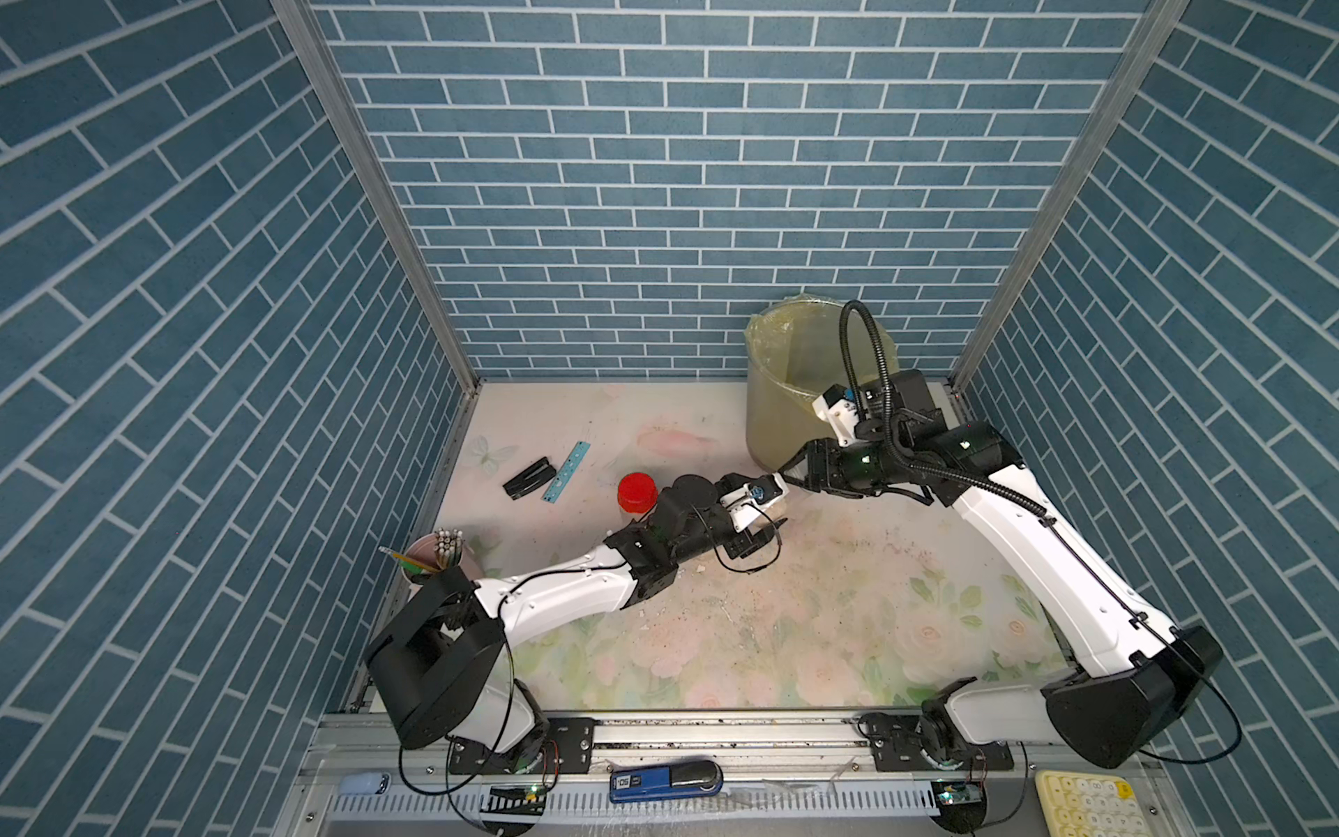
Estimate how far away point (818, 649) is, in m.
0.85
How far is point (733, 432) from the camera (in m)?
1.14
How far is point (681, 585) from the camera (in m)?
0.92
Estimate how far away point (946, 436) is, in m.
0.52
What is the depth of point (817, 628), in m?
0.87
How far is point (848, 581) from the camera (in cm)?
92.6
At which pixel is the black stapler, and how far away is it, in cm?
(538, 473), 103.4 cm
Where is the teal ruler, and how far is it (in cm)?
(569, 468), 107.4 cm
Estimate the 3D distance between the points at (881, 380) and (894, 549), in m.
0.52
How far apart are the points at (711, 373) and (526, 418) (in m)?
0.45
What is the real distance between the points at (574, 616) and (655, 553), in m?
0.14
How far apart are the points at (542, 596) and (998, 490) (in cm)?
43.6
